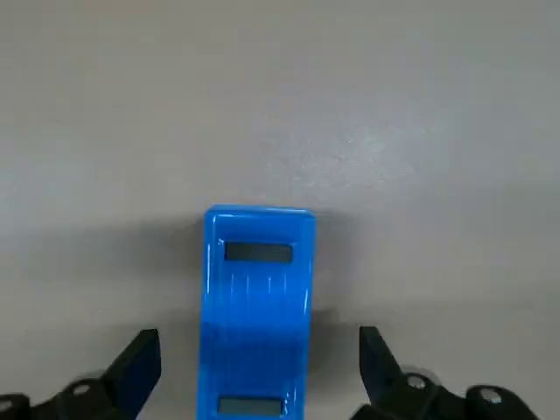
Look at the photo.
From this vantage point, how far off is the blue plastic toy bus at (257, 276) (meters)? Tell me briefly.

Its depth is about 0.150 metres.

